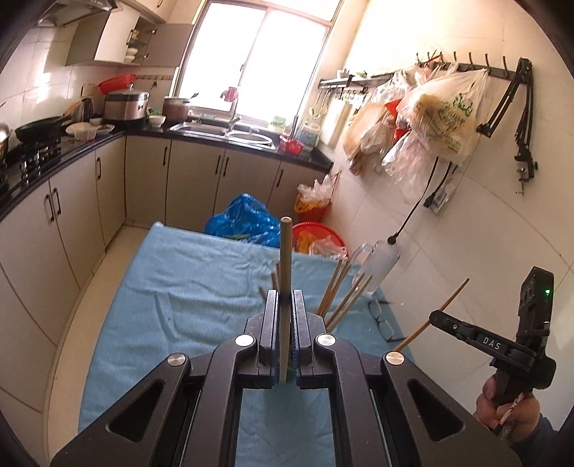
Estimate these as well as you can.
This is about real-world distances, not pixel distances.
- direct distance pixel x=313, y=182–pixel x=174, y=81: 56.9 inches
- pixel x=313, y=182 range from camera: 58.3 inches
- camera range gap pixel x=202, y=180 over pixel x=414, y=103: 35.1 inches
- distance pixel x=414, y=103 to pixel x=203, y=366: 27.7 inches
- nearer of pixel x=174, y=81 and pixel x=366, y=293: Pixel x=366, y=293
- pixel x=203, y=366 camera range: 2.5 inches
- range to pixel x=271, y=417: 10.6 inches
